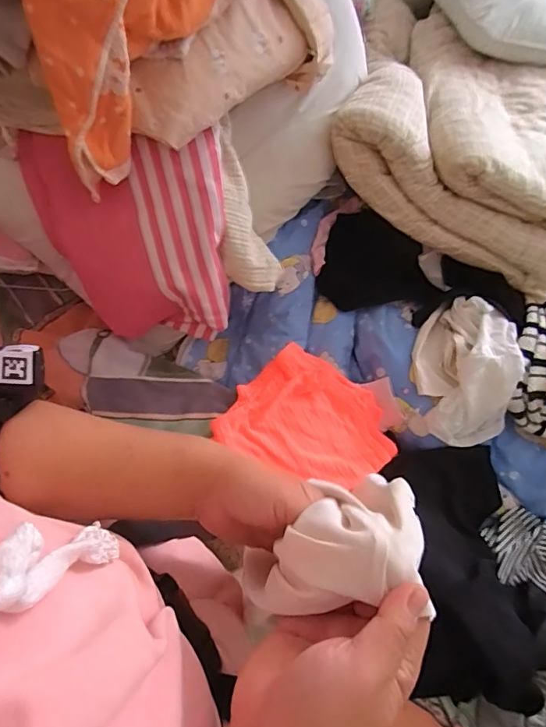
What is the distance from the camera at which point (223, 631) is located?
1.094 feet

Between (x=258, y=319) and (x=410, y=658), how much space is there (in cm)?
68.8

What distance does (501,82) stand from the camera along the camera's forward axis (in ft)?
3.109

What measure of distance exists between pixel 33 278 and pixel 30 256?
12.1 centimetres

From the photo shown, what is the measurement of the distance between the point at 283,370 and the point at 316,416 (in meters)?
0.096

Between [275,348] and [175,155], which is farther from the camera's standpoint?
[275,348]

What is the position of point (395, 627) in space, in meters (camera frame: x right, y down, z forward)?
(0.058, 0.132, 0.222)

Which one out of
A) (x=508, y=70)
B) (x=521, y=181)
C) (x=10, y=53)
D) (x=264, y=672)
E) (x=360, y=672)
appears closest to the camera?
(x=360, y=672)

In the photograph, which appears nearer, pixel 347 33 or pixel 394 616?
pixel 394 616

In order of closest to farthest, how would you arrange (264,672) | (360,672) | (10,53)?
(360,672), (264,672), (10,53)

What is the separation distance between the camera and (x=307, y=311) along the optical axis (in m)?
0.865

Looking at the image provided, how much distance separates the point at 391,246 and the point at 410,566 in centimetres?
73.5

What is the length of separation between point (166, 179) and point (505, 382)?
1.947 feet

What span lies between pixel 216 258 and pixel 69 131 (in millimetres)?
250

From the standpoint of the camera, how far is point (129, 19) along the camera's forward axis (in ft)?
1.906

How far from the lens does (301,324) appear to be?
853mm

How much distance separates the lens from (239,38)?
2.232 ft

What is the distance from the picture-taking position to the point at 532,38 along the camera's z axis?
0.930m

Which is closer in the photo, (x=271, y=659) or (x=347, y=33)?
(x=271, y=659)

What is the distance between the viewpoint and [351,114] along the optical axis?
773mm

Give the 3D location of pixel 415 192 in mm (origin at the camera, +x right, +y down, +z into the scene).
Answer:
(217, -262, 803)

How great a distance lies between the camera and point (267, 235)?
84.7cm

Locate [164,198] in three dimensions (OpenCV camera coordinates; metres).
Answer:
(-0.164, -0.232, 0.696)
